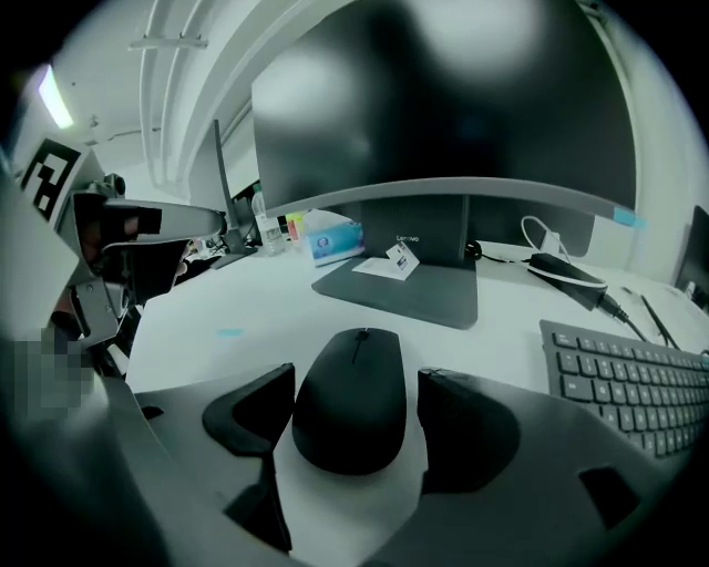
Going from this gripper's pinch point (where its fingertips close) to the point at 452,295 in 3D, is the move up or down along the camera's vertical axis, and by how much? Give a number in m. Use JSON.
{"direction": "up", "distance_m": 0.041}

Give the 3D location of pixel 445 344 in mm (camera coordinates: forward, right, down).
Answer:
(127, 75, 51)

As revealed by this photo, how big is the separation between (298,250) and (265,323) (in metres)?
0.30

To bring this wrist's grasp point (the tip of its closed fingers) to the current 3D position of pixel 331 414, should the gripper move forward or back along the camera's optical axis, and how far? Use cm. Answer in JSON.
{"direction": "back", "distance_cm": 2.9}

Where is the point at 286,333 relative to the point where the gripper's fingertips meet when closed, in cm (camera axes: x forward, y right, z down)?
(6.2, -6.9, 0.1)

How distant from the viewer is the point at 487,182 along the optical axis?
111mm

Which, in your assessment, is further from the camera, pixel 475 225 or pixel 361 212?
pixel 475 225

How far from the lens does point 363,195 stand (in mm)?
181

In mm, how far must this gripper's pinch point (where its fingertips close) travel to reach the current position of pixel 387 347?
31

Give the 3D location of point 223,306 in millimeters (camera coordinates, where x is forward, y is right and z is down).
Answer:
(245, -231, 38)

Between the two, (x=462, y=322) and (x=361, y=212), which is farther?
(x=361, y=212)

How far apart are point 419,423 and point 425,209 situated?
0.791 feet

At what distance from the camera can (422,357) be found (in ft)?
0.40

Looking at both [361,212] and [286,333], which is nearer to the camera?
[286,333]

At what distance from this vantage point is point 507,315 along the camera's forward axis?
138 mm

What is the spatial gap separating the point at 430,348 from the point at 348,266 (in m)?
0.19

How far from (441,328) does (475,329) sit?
0.109 ft

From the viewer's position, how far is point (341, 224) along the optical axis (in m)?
0.34

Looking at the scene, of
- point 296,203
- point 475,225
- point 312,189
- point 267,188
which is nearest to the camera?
point 312,189

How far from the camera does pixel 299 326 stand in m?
0.18

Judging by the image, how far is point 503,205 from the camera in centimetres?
28.9

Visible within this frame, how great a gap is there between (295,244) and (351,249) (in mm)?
194

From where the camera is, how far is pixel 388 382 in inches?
3.72

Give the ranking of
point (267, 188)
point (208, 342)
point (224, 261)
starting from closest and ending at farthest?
point (208, 342) < point (267, 188) < point (224, 261)

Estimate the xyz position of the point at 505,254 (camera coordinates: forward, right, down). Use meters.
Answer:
(0.261, 0.291, -0.059)

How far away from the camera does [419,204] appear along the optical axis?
0.707ft

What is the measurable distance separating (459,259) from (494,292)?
6.9 centimetres
